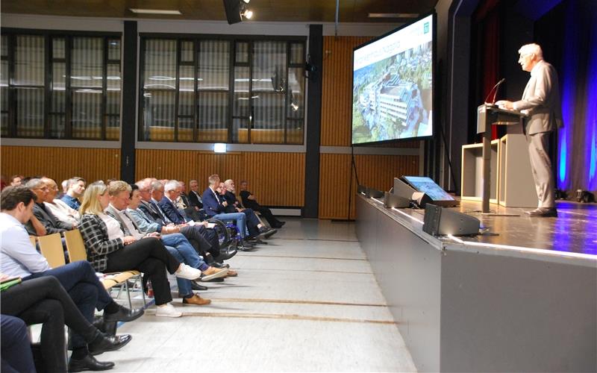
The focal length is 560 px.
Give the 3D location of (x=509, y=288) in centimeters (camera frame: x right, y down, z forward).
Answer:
(82, 40, 217)

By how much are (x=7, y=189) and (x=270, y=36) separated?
10.7 metres

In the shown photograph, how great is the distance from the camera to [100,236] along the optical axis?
3.93 meters

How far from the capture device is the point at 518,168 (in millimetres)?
5449

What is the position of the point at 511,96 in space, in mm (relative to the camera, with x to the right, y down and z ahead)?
(3083, -1301, 8039)

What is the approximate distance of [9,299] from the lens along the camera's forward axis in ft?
8.26

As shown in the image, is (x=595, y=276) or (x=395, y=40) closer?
(x=595, y=276)

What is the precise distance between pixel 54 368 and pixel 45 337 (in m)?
0.15

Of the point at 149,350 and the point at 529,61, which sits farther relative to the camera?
the point at 529,61

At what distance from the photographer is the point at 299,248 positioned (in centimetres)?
804

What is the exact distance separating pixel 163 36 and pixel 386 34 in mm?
5925

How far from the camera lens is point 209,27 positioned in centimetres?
1301

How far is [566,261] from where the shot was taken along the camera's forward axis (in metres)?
2.10

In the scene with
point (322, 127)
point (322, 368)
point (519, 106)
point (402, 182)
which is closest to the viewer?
point (322, 368)

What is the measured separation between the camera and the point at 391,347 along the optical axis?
136 inches

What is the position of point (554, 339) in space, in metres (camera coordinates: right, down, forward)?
(0.96, 0.57, 2.08)

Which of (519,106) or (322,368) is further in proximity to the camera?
(519,106)

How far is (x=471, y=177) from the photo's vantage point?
725cm

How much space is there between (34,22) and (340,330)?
12218 millimetres

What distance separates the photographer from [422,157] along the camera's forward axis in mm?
12492

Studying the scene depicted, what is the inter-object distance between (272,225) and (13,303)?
8569mm

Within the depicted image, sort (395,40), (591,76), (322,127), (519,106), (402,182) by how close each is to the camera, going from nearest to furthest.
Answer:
1. (519,106)
2. (402,182)
3. (591,76)
4. (395,40)
5. (322,127)

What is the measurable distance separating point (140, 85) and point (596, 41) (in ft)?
31.5
